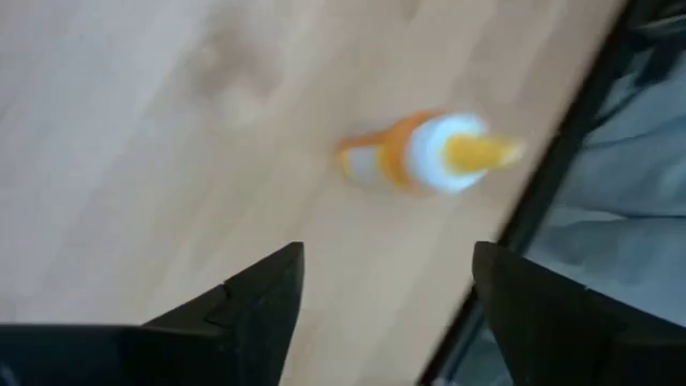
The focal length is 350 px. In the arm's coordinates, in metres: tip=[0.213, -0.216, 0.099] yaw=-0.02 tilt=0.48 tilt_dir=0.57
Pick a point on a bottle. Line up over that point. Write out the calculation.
Bottle: at (434, 153)
Going straight down, the gripper lands at: (290, 213)
Offset right in the picture ≈ 0.027 m
Offset up in the picture ≈ 0.033 m
Picture right, in the arm's axes = (cos(yaw), sin(yaw)) = (cos(-0.02), sin(-0.02)) = (1.000, -0.020)
Picture up, in the arm's axes = (-sin(yaw), cos(yaw)) = (0.020, 1.000)
Move = offset right × picture right + offset up × picture up = 0.027 × (1.000, -0.020) + 0.033 × (0.020, 1.000) = (0.028, 0.032) m
New position = tip + move = (0.213, -0.216) + (0.028, 0.032) = (0.241, -0.184) m
Distance to move = √(0.028² + 0.032²) = 0.043 m
Lined up already (within 0.02 m)? 0.043 ≥ 0.02, so no
